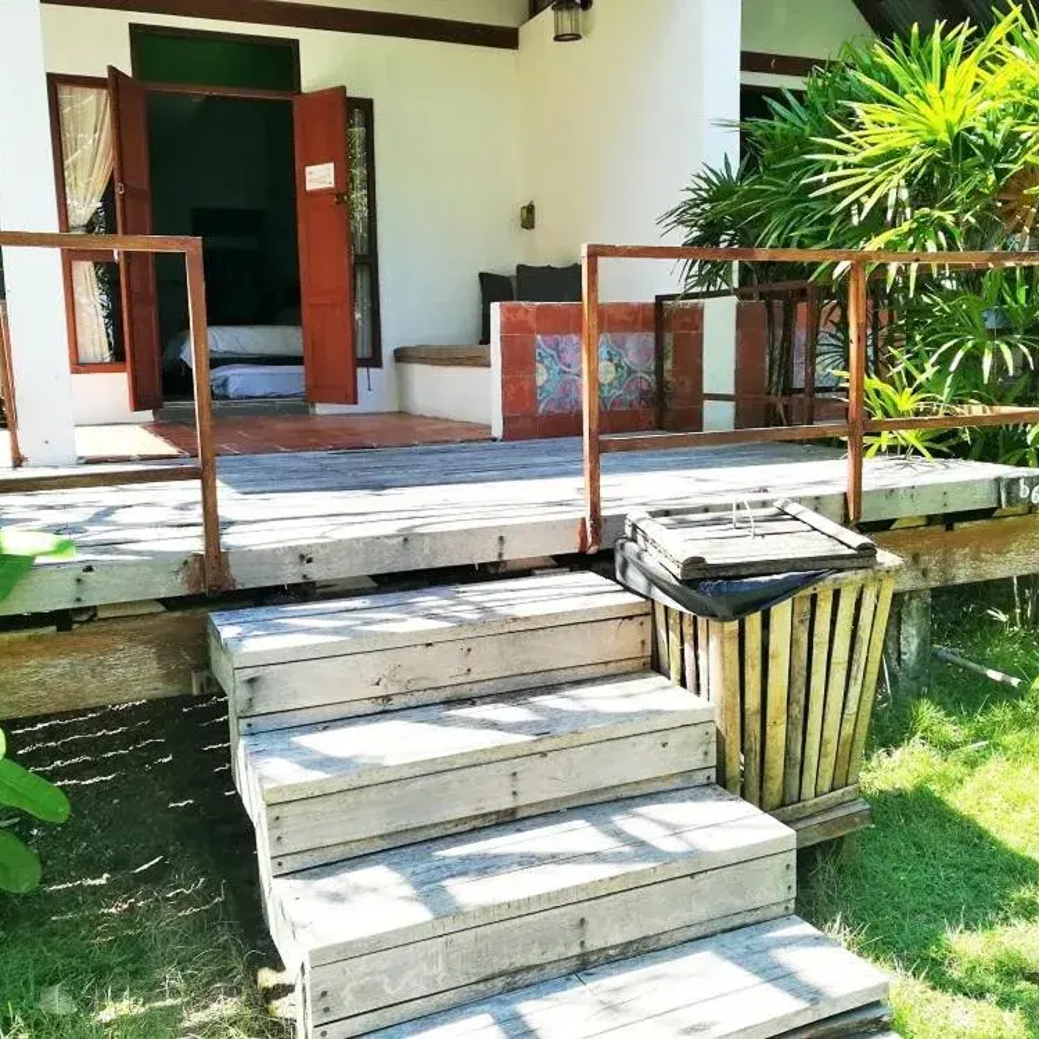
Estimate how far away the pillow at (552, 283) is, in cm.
702.1
